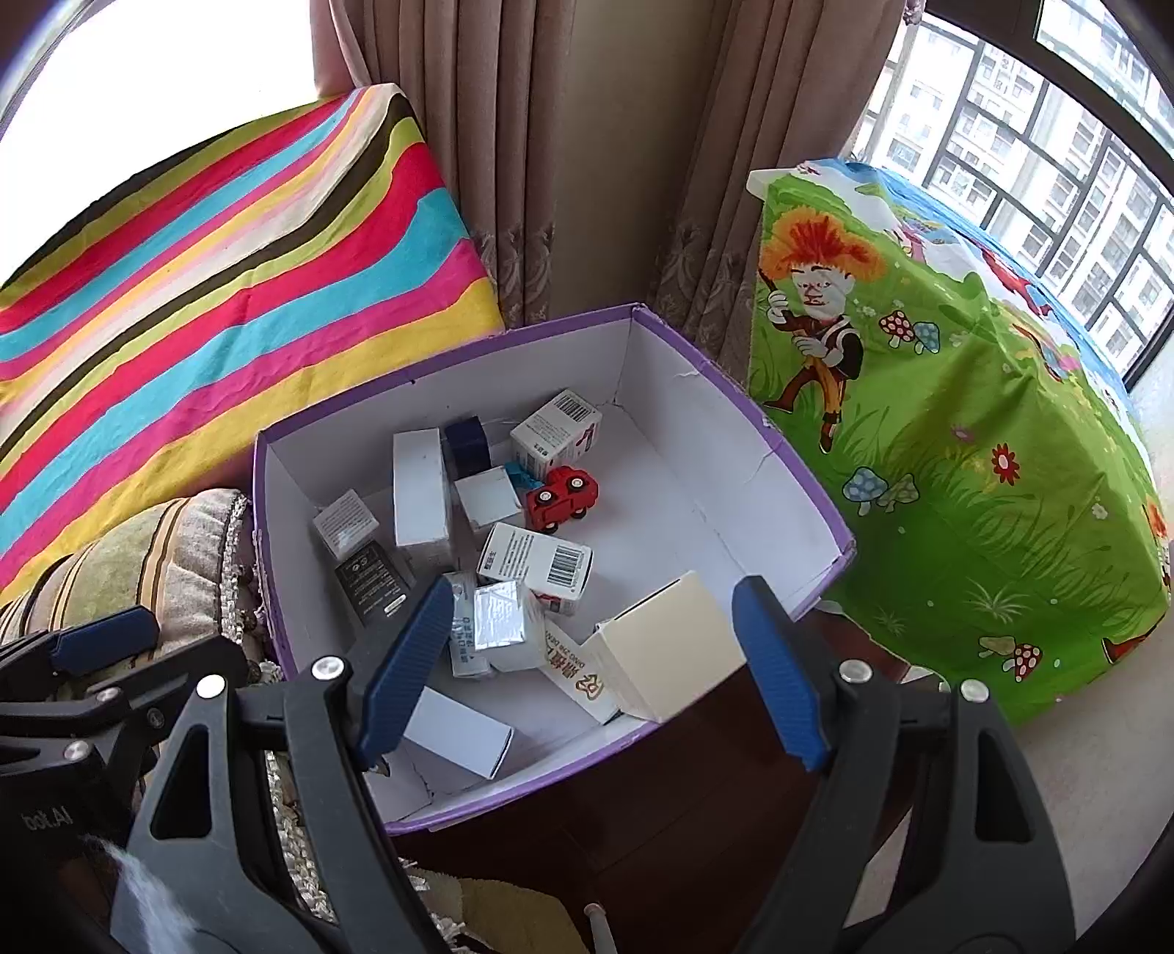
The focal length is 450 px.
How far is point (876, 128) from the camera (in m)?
0.719
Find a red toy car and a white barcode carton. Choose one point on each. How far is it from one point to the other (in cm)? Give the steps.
Red toy car: at (569, 492), depth ≈ 32.3 cm
White barcode carton: at (560, 432), depth ≈ 34.1 cm
Gap across the image ≈ 4.4 cm
Depth gap = 34.1 − 32.3 = 1.8 cm
Straight-line distance = √(gap across the image² + depth gap²) = √(4.4² + 1.8²) = 4.8 cm
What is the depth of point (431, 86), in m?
0.432
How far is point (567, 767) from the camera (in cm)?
16.0
